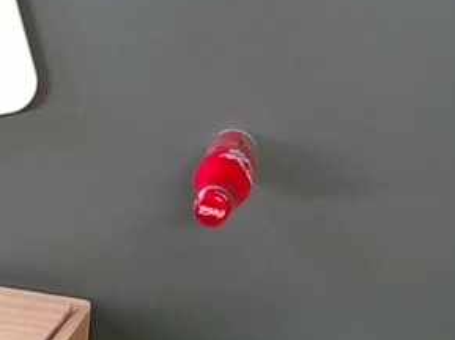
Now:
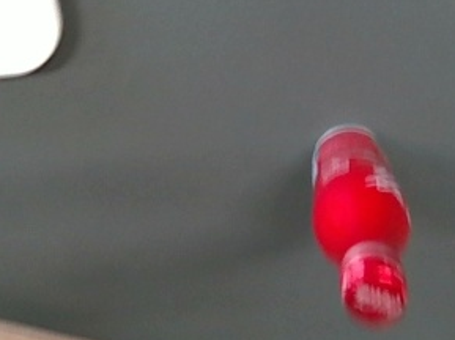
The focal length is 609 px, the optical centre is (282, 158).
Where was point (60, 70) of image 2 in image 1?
[39, 107]
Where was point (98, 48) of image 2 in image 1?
[63, 91]
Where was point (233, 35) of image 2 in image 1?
[149, 76]
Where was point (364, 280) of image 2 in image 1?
[203, 203]
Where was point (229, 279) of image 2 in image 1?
[162, 240]
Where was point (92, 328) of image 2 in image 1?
[71, 283]
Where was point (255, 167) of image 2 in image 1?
[172, 162]
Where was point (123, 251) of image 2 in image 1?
[89, 226]
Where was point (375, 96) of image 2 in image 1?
[245, 109]
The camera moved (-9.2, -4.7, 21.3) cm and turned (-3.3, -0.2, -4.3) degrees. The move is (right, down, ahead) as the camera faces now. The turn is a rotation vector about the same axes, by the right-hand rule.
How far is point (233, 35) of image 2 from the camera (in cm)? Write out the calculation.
Same point in image 1: (149, 76)
Lens distortion: small
With the camera's turn undone = (149, 76) rotated by (3.3, 0.2, 4.3) degrees = (158, 30)
Disparity in x = 158 - 233 = -75 px
Pixels from centre = 158 - 282 = -124 px
Depth = (focal length × move right - pixels from centre × move ahead) / disparity = (609 × (-9.2) - (-124) × 21.3) / (-75) = (-5602.8 - (-2641.2)) / (-75) = -2961.6 / (-75) = 39.5 cm
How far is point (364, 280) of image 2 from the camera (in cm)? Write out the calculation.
Same point in image 1: (203, 203)
Lens distortion: small
With the camera's turn undone = (203, 203) rotated by (3.3, 0.2, 4.3) degrees = (204, 162)
Disparity in x = 204 - 364 = -160 px
Pixels from centre = 204 - 282 = -78 px
Depth = (focal length × move right - pixels from centre × move ahead) / disparity = (609 × (-9.2) - (-78) × 21.3) / (-160) = (-5602.8 - (-1661.4)) / (-160) = -3941.4 / (-160) = 24.6 cm
